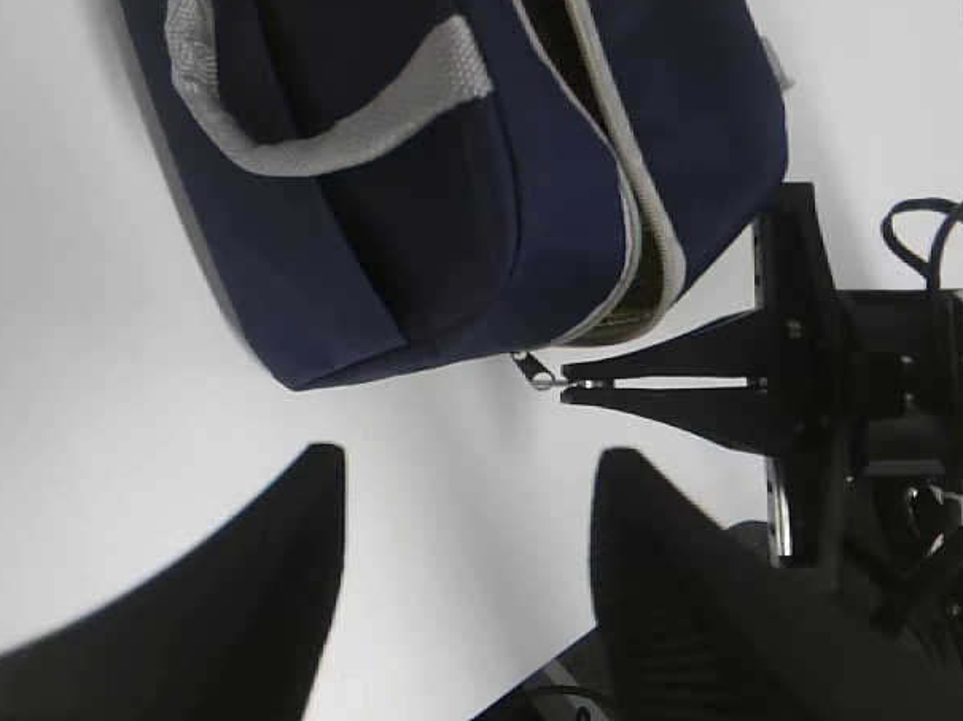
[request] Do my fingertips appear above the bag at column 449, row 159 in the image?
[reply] no
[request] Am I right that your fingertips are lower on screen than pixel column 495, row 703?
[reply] no
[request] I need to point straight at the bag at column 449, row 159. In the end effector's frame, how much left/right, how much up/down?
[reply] left: 6 mm / up: 36 mm
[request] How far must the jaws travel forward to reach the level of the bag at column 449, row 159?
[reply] 106 mm
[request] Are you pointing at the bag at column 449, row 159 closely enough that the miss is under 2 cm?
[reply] no
